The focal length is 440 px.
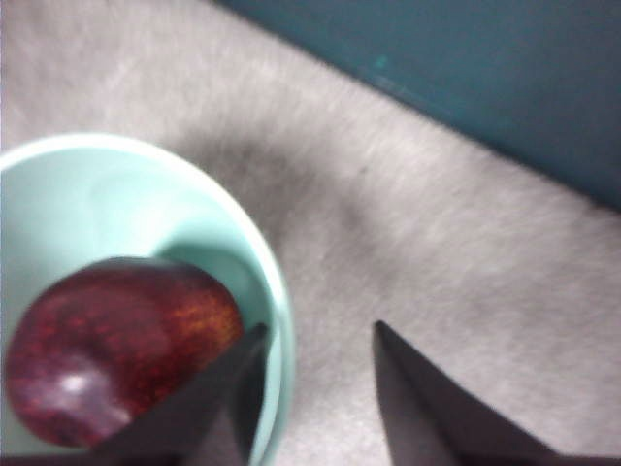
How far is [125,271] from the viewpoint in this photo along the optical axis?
129mm

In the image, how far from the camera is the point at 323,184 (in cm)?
16.5

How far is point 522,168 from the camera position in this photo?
154 millimetres

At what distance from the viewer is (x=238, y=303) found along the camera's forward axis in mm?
157

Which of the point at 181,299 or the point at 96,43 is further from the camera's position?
the point at 96,43

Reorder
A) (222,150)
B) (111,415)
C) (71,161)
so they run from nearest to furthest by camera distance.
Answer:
(111,415) < (71,161) < (222,150)

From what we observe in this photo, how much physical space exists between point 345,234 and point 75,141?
3.60 inches

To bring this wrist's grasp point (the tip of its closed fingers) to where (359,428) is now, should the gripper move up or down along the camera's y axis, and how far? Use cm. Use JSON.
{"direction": "down", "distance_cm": 4.1}

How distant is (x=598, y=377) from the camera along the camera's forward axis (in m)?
0.145

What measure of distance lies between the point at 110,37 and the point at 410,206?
14.3 centimetres

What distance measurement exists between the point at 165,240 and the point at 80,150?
4.6 cm

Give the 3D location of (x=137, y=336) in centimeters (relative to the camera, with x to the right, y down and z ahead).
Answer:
(-4.7, 2.8, 11.5)

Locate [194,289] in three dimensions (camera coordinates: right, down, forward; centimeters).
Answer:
(-3.8, 1.8, 13.6)

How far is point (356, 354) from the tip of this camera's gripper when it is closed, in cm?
4.1

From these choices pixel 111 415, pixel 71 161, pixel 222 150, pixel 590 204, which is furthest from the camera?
pixel 222 150

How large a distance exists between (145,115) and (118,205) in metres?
0.049

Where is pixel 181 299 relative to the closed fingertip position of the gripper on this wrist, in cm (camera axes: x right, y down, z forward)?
(-4.1, -1.0, 0.7)

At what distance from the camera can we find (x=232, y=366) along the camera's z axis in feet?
0.314

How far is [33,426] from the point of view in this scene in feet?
0.373

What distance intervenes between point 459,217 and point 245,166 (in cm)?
8.2

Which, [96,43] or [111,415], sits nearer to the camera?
[111,415]

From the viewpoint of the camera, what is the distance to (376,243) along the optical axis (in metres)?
0.160

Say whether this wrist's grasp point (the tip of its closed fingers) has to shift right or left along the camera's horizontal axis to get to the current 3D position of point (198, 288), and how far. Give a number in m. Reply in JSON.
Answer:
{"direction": "left", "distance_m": 0.039}

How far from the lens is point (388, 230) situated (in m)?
0.160

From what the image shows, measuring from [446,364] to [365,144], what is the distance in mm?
84

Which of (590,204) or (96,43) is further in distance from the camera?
(96,43)

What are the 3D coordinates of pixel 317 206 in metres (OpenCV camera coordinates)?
(0.000, -0.010, 0.165)
